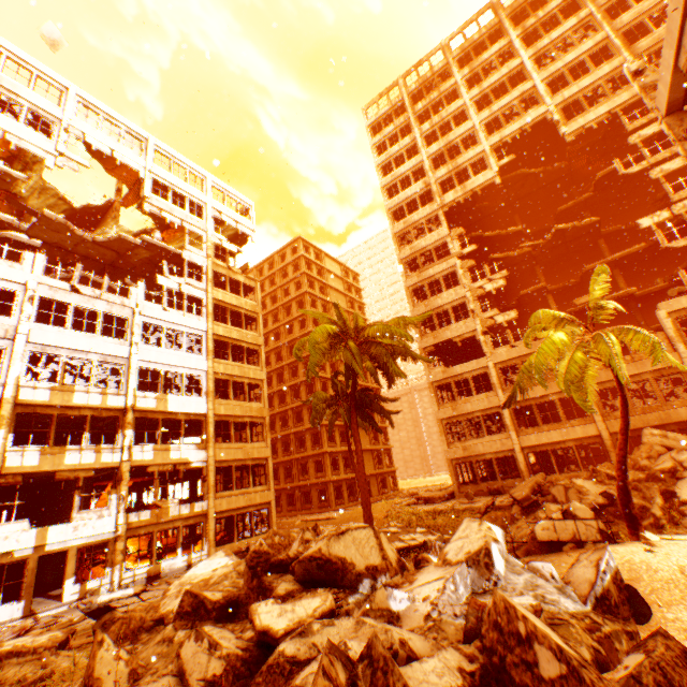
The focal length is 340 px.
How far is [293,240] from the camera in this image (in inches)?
1993

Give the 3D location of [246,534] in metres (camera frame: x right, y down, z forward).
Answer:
(-7.17, 14.06, 25.34)

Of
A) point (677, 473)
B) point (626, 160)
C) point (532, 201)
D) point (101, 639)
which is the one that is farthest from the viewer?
point (532, 201)

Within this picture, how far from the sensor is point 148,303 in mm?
22203

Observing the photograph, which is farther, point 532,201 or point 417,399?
point 417,399

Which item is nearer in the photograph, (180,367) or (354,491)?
(180,367)

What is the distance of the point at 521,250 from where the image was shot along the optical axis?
95.9 feet

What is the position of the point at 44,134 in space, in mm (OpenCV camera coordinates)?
(-19555, -13657, 22469)

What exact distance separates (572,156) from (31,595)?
141 feet

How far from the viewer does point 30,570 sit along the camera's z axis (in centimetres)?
1419

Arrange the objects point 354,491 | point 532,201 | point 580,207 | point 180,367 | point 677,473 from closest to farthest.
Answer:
point 677,473 < point 180,367 < point 580,207 < point 532,201 < point 354,491

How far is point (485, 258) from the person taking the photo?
34.9 meters

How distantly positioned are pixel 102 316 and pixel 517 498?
79.2 ft

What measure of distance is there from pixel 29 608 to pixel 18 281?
14479mm

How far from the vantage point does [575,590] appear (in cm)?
505

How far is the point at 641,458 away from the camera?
16.4 meters

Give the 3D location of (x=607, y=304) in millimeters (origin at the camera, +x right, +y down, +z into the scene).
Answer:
(10944, -1627, 14266)

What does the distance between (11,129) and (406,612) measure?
28.6 m

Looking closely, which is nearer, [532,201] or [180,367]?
[180,367]

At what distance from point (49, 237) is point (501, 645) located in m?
30.0

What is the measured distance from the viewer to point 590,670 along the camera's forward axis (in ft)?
7.44

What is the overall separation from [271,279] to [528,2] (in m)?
40.7

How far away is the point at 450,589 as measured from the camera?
5090 mm
